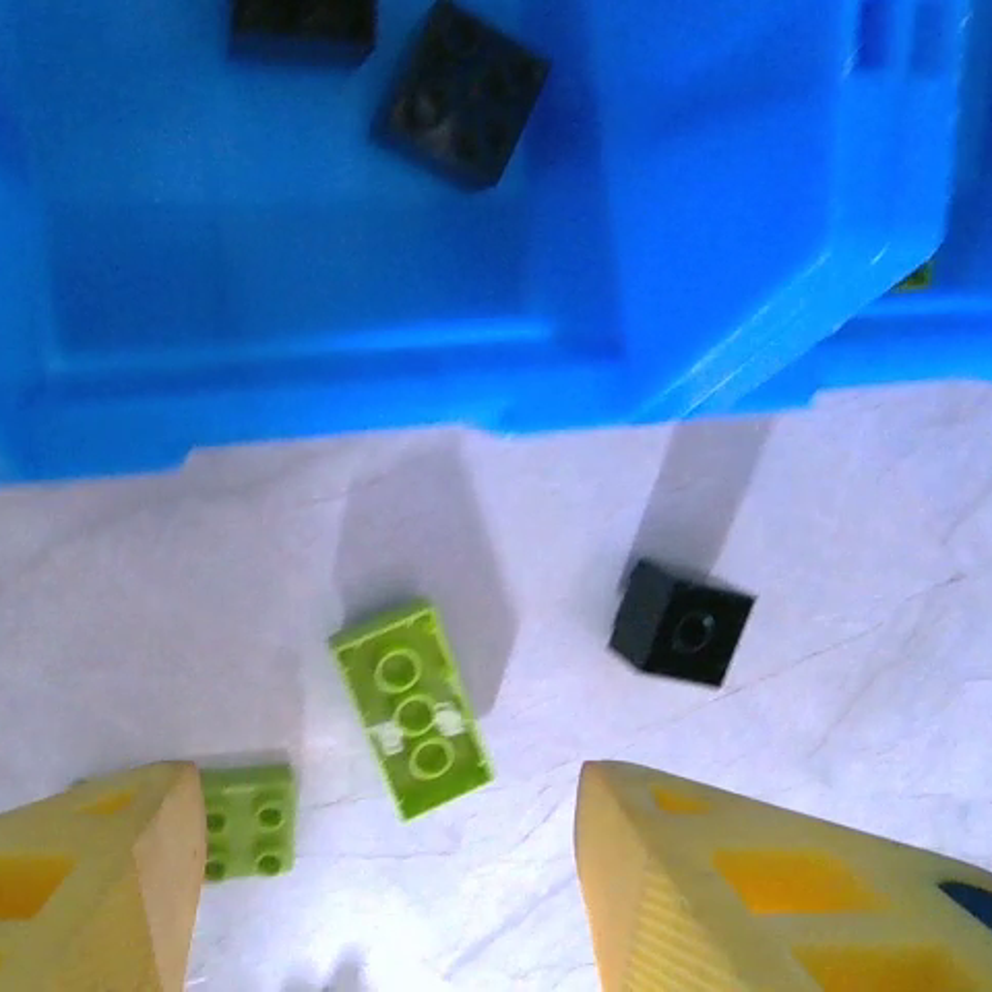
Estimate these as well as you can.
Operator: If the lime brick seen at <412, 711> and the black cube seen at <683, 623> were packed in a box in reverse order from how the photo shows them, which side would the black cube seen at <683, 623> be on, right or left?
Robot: left
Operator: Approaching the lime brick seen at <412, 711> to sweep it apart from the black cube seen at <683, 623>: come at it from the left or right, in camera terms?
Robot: right
